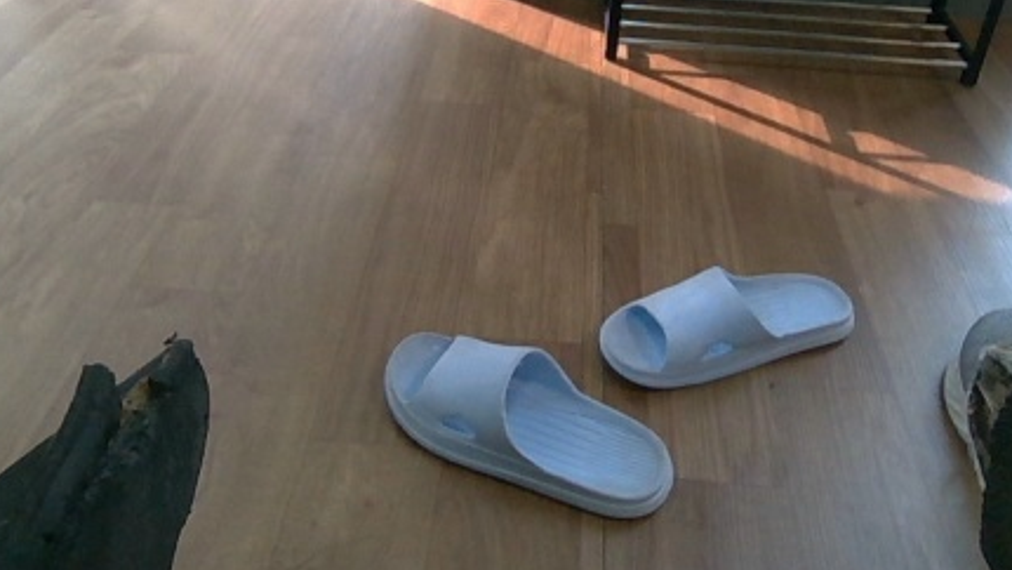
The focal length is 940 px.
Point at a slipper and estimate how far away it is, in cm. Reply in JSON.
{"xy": [493, 411], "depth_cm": 70.7}
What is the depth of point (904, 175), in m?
1.047
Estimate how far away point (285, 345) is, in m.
0.804
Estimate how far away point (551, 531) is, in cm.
66.1
